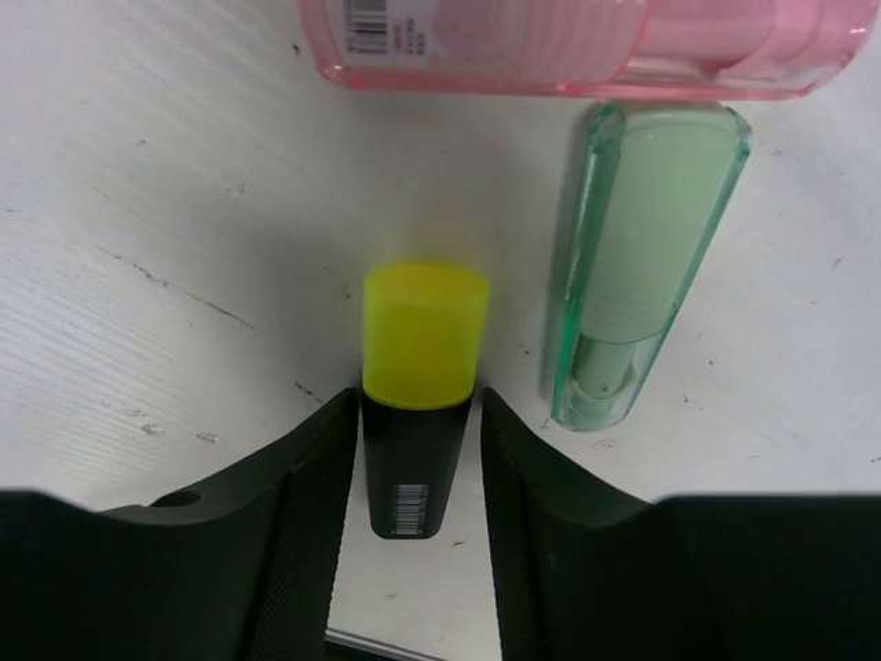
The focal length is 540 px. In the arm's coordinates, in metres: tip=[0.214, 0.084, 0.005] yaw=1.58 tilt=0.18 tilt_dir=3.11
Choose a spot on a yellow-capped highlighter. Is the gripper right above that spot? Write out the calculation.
Yellow-capped highlighter: pixel (423, 309)
Going straight down, the gripper lands at: (418, 398)
Error right in the picture ≈ 0.002 m
Error up in the picture ≈ 0.043 m
Picture right, in the arm's axes = (cos(yaw), sin(yaw)) = (cos(1.58), sin(1.58)) = (-0.009, 1.000)
Picture up, in the arm's axes = (-sin(yaw), cos(yaw)) = (-1.000, -0.009)
Move = error right × picture right + error up × picture up = 0.002 × (-0.009, 1.000) + 0.043 × (-1.000, -0.009) = (-0.043, 0.002) m
New position = tip + move = (0.214, 0.084) + (-0.043, 0.002) = (0.171, 0.086) m
Distance to move = √((-0.043)² + 0.002²) = 0.043 m
Lined up (within 0.02 m)? 0.043 ≥ 0.02, so no
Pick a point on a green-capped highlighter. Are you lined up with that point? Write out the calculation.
Green-capped highlighter: pixel (665, 164)
Going straight down, the gripper lands at: (418, 398)
Error right in the picture ≈ 0.046 m
Error up in the picture ≈ 0.073 m
Picture right, in the arm's axes = (cos(yaw), sin(yaw)) = (cos(1.58), sin(1.58)) = (-0.009, 1.000)
Picture up, in the arm's axes = (-sin(yaw), cos(yaw)) = (-1.000, -0.009)
Move = error right × picture right + error up × picture up = 0.046 × (-0.009, 1.000) + 0.073 × (-1.000, -0.009) = (-0.073, 0.045) m
New position = tip + move = (0.214, 0.084) + (-0.073, 0.045) = (0.141, 0.129) m
Distance to move = √((-0.073)² + 0.045²) = 0.086 m
Lined up (within 0.02 m)? 0.086 ≥ 0.02, so no
